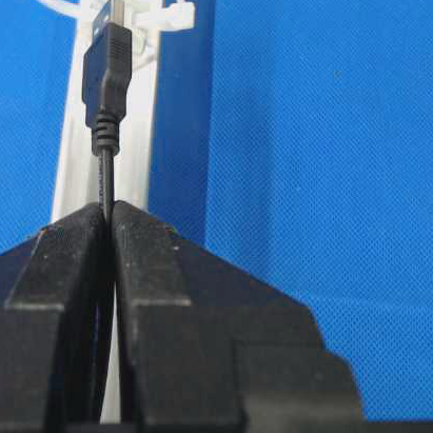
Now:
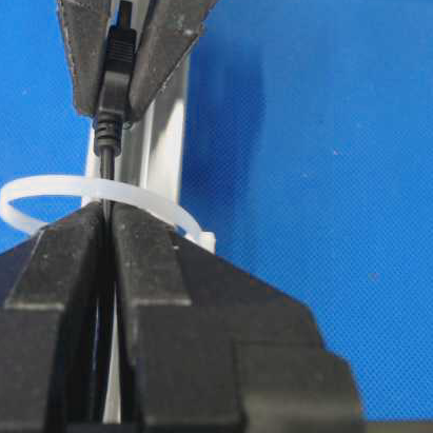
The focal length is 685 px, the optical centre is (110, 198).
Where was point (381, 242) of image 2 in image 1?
[344, 47]
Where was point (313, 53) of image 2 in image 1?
out of view
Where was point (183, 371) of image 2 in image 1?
on the gripper
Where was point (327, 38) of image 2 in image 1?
out of view
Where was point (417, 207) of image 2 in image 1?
[376, 19]
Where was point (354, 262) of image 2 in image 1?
[319, 62]
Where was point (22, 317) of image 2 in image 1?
on the gripper
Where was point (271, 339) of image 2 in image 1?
on the gripper
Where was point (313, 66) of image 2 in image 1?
out of view
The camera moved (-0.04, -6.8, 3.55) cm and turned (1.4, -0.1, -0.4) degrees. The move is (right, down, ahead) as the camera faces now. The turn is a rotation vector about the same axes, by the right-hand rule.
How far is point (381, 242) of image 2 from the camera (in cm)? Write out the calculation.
In image 1: (344, 47)
Lens distortion: small
Without the rotation = (344, 47) rotated by (-1.4, 0.1, 0.4) degrees = (345, 66)
Disparity in y = 66 - 242 = -176 px
Pixels from centre = 66 - 198 = -132 px
Depth = (focal length * move down - pixels from centre * move ahead) / disparity = (685 * (-6.8) - (-132) * 3.55) / (-176) = (-4658 - (-468.6)) / (-176) = -4189.4 / (-176) = 23.8 cm
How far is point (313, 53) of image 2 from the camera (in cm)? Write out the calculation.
In image 1: out of view, so can't triangulate
Depth by eye ~ 26.4 cm
